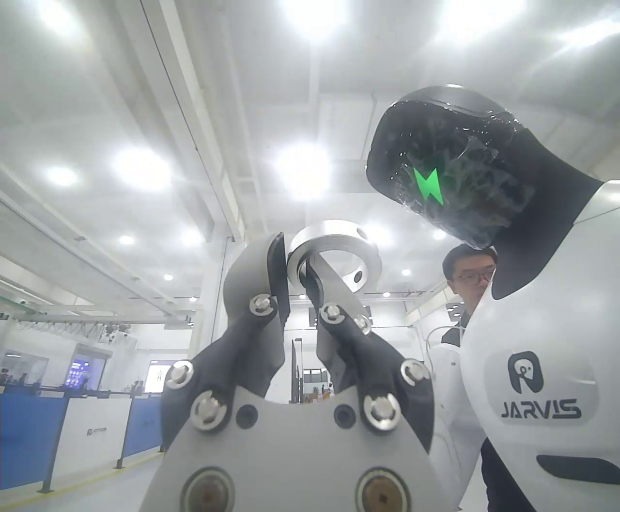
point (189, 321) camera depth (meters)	5.5
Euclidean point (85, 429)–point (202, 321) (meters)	2.0
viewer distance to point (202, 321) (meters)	3.5
